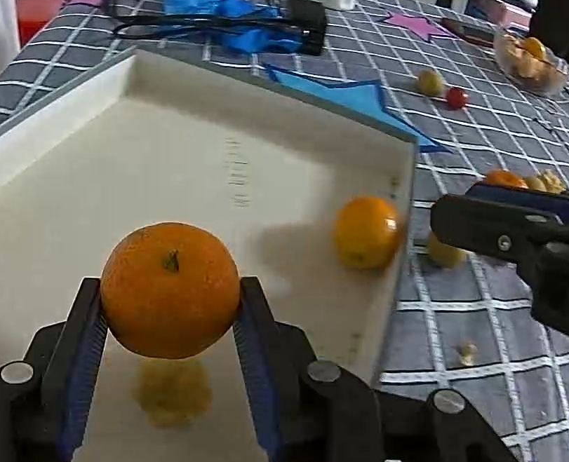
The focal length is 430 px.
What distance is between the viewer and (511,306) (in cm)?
23.3

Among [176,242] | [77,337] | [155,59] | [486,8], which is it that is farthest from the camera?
[486,8]

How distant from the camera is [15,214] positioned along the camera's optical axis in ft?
0.613

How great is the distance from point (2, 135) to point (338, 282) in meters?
0.188

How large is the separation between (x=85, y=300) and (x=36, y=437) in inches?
1.84

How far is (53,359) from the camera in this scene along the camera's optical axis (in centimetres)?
7.7

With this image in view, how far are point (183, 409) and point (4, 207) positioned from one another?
0.461 feet

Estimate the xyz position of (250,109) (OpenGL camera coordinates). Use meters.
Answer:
(-0.022, 0.084, -0.287)

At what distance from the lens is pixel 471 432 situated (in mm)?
68

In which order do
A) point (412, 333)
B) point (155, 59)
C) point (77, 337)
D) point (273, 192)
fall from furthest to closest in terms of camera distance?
point (155, 59)
point (273, 192)
point (412, 333)
point (77, 337)

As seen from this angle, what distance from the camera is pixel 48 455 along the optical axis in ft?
0.195

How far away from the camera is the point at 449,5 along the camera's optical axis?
61.85 inches

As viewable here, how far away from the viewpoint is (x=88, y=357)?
86 millimetres

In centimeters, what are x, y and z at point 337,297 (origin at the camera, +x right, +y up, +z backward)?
(2.7, -3.2, -20.7)

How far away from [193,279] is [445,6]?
1.906 metres

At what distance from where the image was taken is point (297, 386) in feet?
0.268

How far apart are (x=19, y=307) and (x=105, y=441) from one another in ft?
0.232

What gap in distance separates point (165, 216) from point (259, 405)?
149mm

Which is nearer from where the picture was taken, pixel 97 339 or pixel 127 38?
pixel 97 339

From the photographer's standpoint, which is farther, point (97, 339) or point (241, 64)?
point (241, 64)

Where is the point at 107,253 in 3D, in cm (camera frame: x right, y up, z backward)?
(-8.2, -1.2, -18.9)

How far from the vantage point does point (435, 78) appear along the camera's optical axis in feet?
1.280

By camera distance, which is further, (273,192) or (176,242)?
(273,192)
